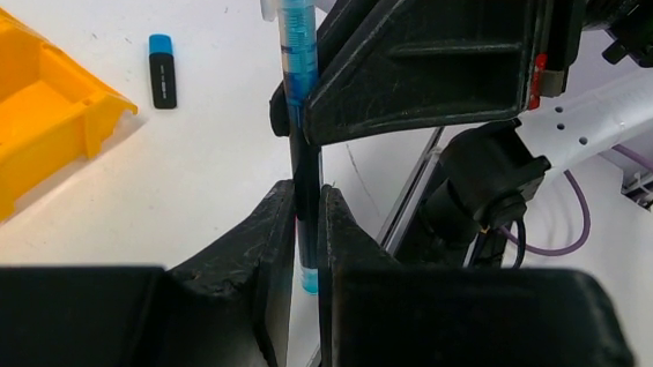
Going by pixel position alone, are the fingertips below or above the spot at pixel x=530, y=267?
above
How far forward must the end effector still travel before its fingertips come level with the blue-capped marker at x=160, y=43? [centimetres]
34.6
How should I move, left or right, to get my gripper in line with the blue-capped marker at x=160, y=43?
left
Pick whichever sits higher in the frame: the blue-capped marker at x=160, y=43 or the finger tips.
the blue-capped marker at x=160, y=43
